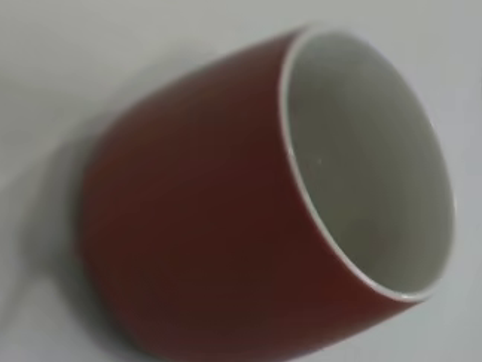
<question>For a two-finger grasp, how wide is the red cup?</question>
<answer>That'd be about 114 millimetres.</answer>
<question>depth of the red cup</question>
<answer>The red cup sits about 233 millimetres away.</answer>
